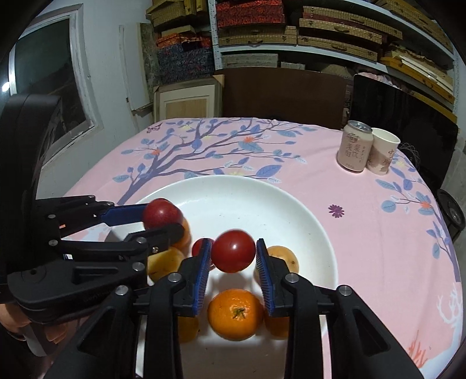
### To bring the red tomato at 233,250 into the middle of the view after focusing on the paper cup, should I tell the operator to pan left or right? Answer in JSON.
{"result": "left"}

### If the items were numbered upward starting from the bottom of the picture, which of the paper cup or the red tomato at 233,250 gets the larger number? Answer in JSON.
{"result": "the paper cup"}

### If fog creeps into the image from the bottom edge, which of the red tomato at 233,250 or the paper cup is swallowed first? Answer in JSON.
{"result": "the red tomato"}

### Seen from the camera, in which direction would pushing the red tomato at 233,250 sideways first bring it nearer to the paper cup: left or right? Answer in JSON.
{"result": "right"}

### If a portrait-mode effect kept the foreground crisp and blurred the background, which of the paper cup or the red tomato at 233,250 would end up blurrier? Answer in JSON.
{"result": "the paper cup"}

